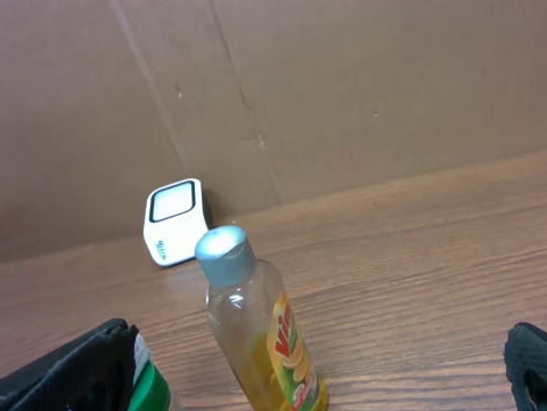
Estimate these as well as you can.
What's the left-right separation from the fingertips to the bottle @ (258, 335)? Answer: 1.7 in left or so.
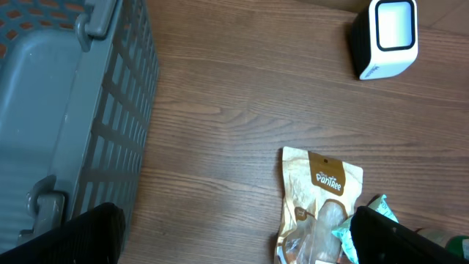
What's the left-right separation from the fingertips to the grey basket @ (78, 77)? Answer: 3.5 in left or so.
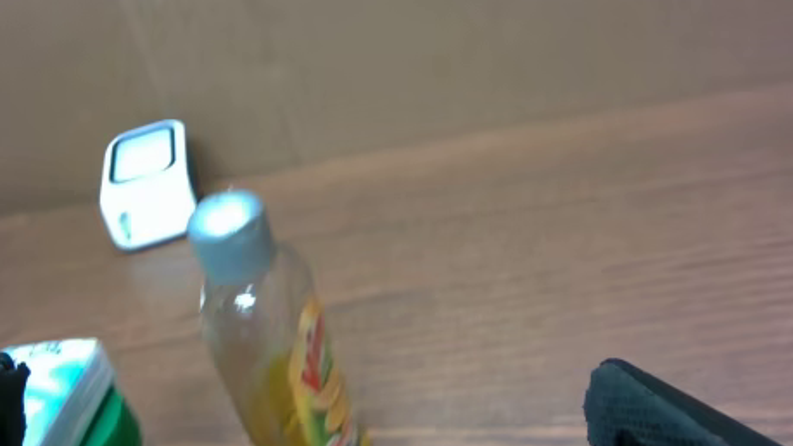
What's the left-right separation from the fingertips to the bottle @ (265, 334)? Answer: 0.9 in left or so.
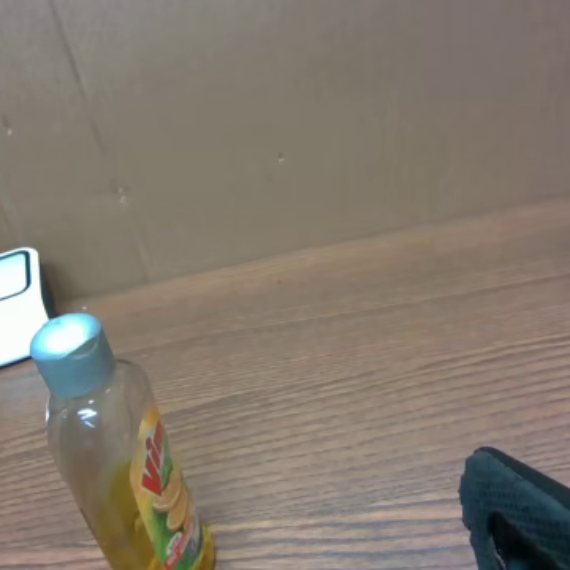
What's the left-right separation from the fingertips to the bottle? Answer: 1.9 in left or so.
